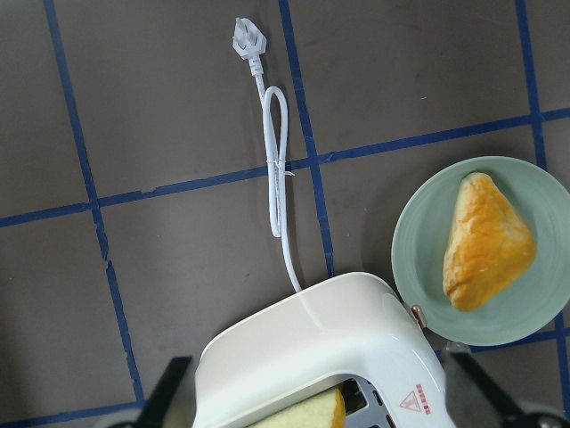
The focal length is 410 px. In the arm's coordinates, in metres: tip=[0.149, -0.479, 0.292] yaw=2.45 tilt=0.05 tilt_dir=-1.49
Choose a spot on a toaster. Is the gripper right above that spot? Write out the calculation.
Toaster: at (312, 348)
Where the gripper would land: (309, 251)
Error right in the image ≈ -0.001 m
Error up in the image ≈ -0.052 m
Image right, in the arm's axes = (cos(yaw), sin(yaw)) = (cos(2.45), sin(2.45)) = (-0.770, 0.638)
Image up, in the arm's axes = (-sin(yaw), cos(yaw)) = (-0.638, -0.770)
Move = error right × image right + error up × image up = -0.001 × (-0.770, 0.638) + (-0.052) × (-0.638, -0.770) = (0.034, 0.039) m
New position = tip + move = (0.149, -0.479) + (0.034, 0.039) = (0.183, -0.440) m
Distance to move = √(0.034² + 0.039²) = 0.052 m
Lined up (within 0.02 m)? 0.052 ≥ 0.02, so no
